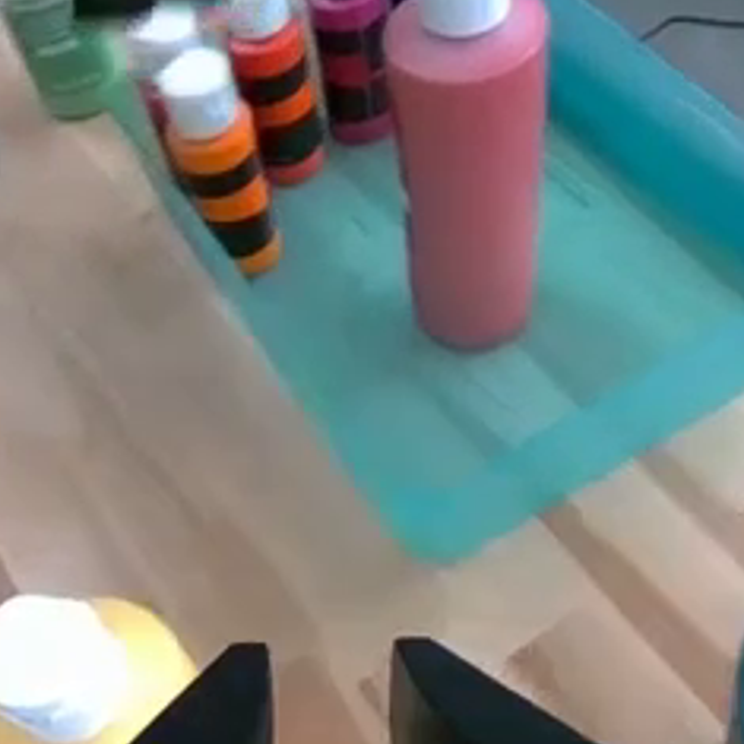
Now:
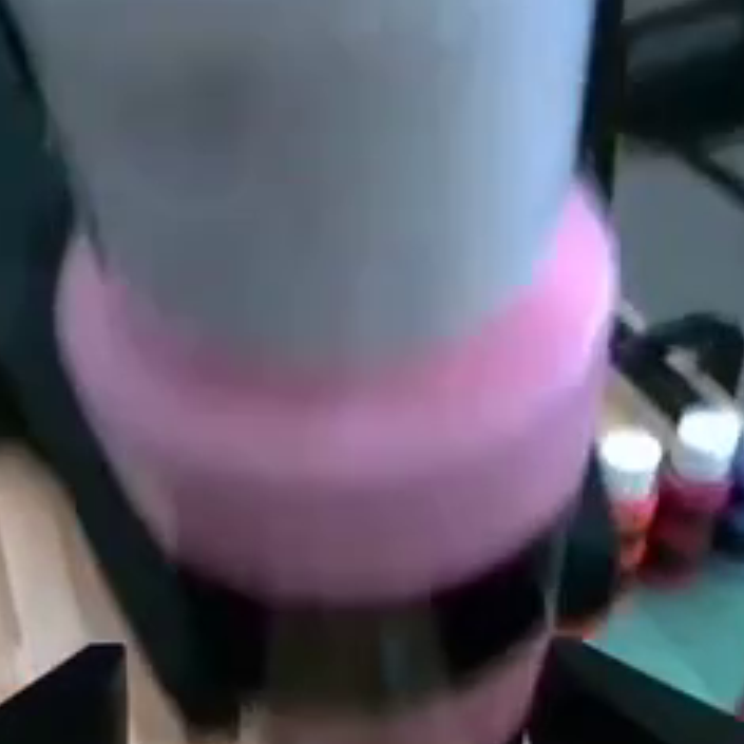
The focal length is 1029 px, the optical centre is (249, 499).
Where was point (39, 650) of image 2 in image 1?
out of view
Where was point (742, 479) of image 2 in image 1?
out of view
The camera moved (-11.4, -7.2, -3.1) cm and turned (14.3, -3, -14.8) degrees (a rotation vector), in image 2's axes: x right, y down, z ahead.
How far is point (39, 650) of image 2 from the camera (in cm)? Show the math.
Same point in image 1: out of view, so can't triangulate
Depth: about 54.7 cm
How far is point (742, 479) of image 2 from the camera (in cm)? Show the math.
Same point in image 1: out of view, so can't triangulate
Depth: about 49.6 cm
